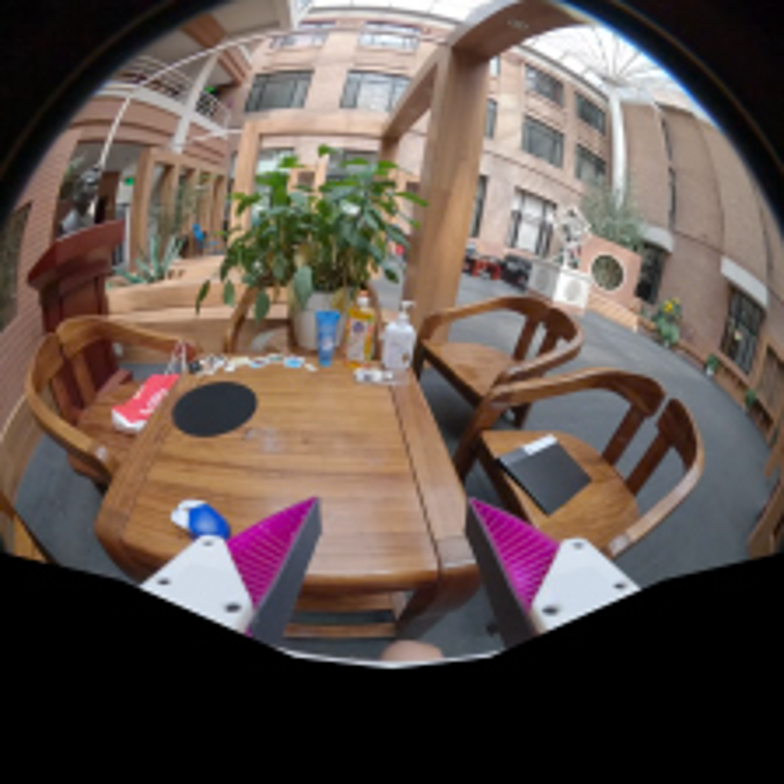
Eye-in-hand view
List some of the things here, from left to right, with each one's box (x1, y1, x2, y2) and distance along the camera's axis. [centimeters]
- red and white bag: [112, 343, 186, 434], 68.1 cm
- round black mat: [172, 382, 256, 438], 61.7 cm
- blue tube: [315, 312, 340, 368], 80.3 cm
- yellow bottle: [346, 290, 374, 368], 78.9 cm
- white pump bottle: [382, 301, 416, 374], 83.8 cm
- wooden armchair: [413, 298, 584, 406], 133.0 cm
- wooden armchair: [455, 368, 704, 556], 68.9 cm
- black laptop: [497, 434, 592, 514], 80.9 cm

